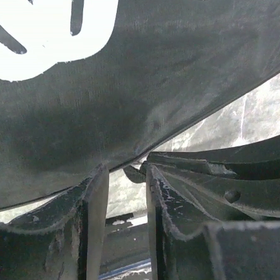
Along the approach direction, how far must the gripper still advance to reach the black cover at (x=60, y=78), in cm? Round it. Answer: 4 centimeters
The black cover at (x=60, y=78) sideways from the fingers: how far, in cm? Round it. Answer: Left: 4 centimeters
